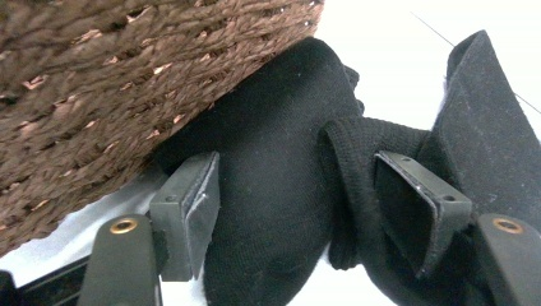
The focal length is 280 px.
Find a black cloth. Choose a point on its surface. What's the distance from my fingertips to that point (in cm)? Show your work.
Where the fingertips would meet: at (296, 168), depth ≈ 11.2 cm
Black cloth: at (259, 126), depth ≈ 9.5 cm
Ahead = object depth - fingertip depth = 9.5 - 11.2 = -1.7 cm
Right of the fingertips ≈ -1.4 cm
Down from the fingertips ≈ -1.5 cm
Straight-line distance = √(ahead² + right² + down²) = √((-1.7)² + (-1.4)² + (-1.5)²) = 2.7 cm
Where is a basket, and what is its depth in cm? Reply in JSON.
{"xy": [118, 66], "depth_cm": 7.2}
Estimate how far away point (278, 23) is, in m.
0.104
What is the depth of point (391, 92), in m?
0.149
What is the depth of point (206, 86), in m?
0.103
